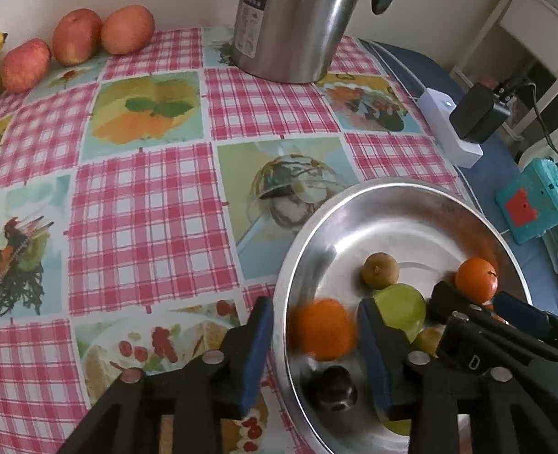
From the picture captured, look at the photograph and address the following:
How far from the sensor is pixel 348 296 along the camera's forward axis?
185 mm

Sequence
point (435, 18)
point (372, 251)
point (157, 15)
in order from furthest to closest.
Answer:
point (435, 18), point (157, 15), point (372, 251)

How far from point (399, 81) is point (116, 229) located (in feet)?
1.313

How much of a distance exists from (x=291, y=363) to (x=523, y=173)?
1.038ft

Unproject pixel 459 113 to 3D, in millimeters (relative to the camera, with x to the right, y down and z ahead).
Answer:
(207, -135, 259)

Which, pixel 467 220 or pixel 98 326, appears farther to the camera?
pixel 467 220

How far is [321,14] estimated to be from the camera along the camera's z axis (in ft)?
0.716

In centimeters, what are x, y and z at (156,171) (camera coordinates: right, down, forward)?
(-9.8, -4.3, 20.4)

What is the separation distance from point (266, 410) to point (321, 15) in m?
0.332

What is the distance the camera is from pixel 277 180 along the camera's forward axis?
0.221 meters

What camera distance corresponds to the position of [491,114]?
22.0 cm

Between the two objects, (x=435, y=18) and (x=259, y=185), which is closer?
(x=259, y=185)

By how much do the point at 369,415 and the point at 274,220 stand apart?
0.499ft

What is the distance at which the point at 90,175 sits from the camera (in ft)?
0.629

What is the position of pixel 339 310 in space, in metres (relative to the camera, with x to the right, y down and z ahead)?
(0.033, 0.047, 0.151)

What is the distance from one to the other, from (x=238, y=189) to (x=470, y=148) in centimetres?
26.9

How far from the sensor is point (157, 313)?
0.520ft

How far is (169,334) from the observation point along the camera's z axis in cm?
15.5

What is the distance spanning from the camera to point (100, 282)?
159 mm

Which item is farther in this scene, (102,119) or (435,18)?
(435,18)

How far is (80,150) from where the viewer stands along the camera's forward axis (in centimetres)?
19.9

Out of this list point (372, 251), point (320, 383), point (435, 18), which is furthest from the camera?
point (435, 18)

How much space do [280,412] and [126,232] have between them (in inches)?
6.11
